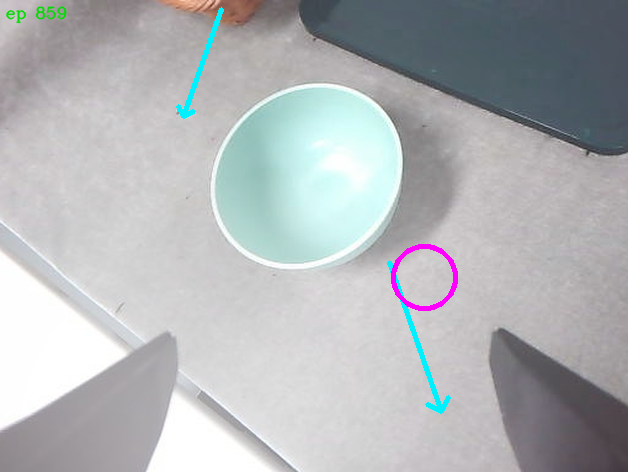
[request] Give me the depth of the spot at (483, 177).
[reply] 351 mm
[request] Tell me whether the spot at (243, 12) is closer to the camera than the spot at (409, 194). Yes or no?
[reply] No
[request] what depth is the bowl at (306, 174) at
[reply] 386 mm
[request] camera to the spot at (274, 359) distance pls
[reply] 357 mm
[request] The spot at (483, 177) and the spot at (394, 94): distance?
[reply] 90 mm
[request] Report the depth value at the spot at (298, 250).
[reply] 356 mm
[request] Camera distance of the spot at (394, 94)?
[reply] 391 mm
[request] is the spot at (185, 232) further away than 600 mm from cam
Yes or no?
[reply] No
